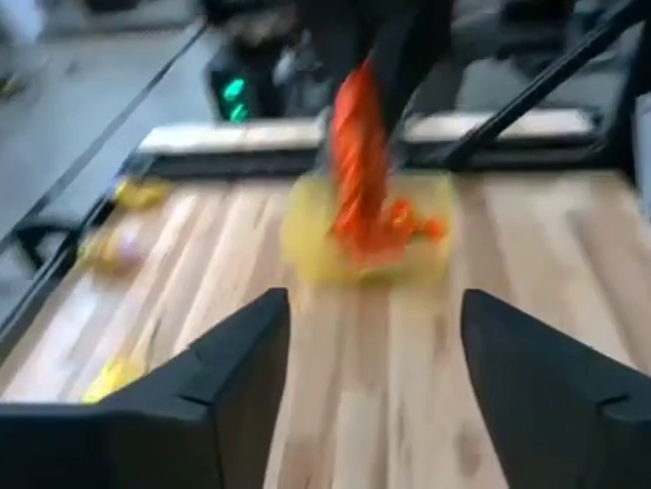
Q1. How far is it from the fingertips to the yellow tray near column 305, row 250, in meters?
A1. ~0.410 meters

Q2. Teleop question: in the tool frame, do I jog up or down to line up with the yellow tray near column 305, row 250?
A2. down

